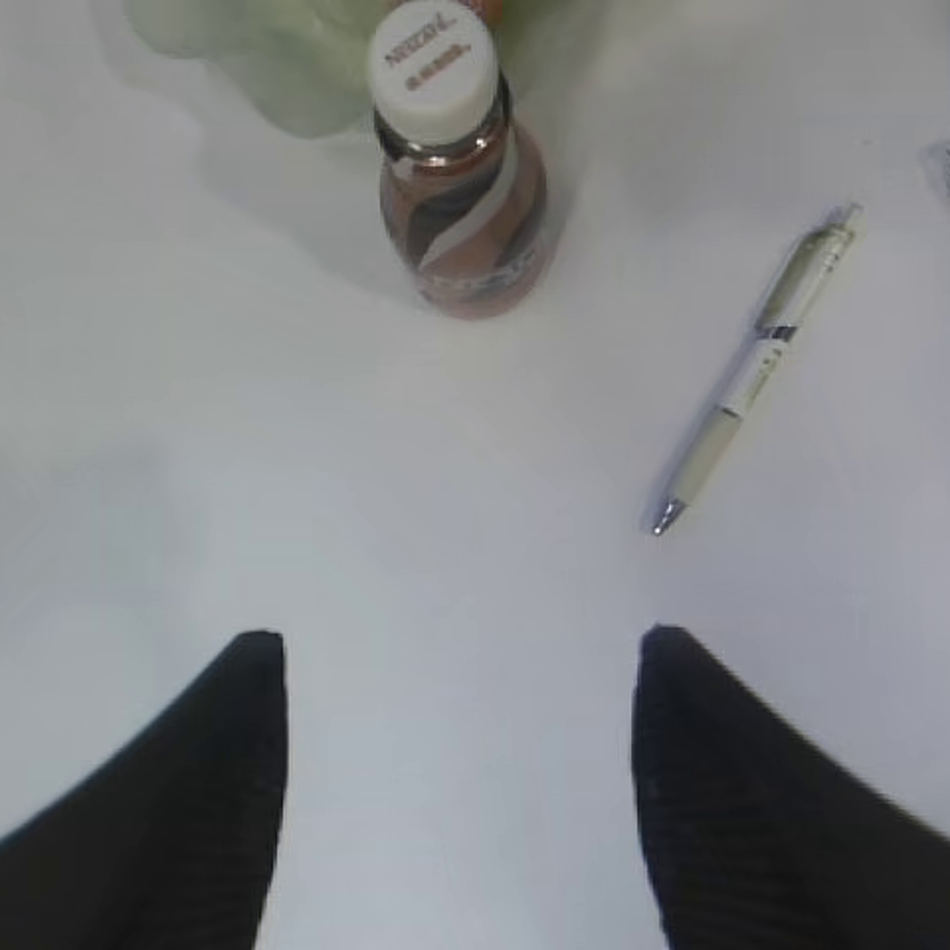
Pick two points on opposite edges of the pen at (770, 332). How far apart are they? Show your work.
Physical size: about 14.7 cm
Edge pixels: (651, 528), (846, 208)
Size in pixels = sqrt((846 - 651)^2 + (528 - 208)^2) = 375 px
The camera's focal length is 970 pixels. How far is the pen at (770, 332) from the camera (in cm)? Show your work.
Depth = focal length * physical size / size in pixels = 970 * 14.7 / 375 = 38.0 cm
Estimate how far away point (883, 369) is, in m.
0.375
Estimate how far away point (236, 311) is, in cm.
40.6
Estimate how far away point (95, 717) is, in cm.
39.3
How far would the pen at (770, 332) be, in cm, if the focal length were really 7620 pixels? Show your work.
Depth = focal length * physical size / size in pixels = 7620 * 14.7 / 375 = 298.7 cm
